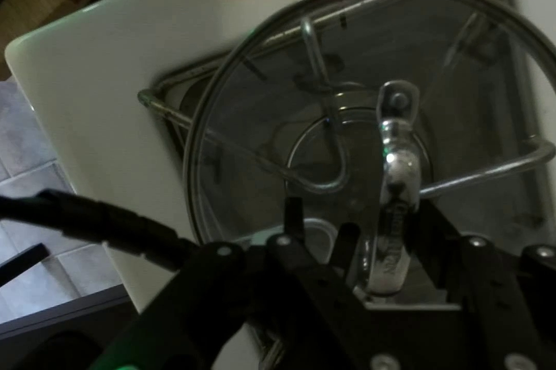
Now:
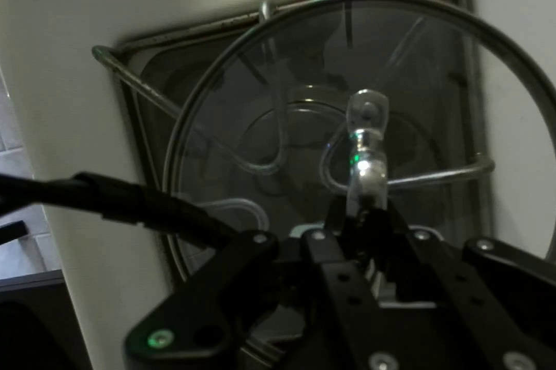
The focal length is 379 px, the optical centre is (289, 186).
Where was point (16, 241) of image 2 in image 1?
[39, 264]
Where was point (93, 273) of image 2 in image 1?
hidden
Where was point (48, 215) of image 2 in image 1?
[114, 258]
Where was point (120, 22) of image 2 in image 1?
[154, 60]
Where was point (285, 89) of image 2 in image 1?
[330, 102]
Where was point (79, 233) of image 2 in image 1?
[146, 270]
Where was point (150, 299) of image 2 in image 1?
hidden
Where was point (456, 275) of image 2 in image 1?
on the gripper
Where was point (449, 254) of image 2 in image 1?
on the gripper
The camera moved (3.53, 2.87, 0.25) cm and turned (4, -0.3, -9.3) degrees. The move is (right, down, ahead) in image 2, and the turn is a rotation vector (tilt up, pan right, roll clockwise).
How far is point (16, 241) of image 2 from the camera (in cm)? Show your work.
In image 1: (39, 264)
Lens distortion: small
With the camera's turn undone = (39, 264) rotated by (-4, 0.3, 9.3) degrees = (27, 250)
Parallax in x = 27 - 16 = 11 px
Pixels from centre = 27 - 289 = -262 px
Depth = (focal length * move right - pixels from centre * move ahead) / parallax = (379 * 3.53 - (-262) * 0.25) / 11 = (1337.87 - (-65.5)) / 11 = 1403.37 / 11 = 127.6 cm
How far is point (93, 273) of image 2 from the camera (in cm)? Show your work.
In image 1: hidden, so can't triangulate
Depth ~ 27.0 cm
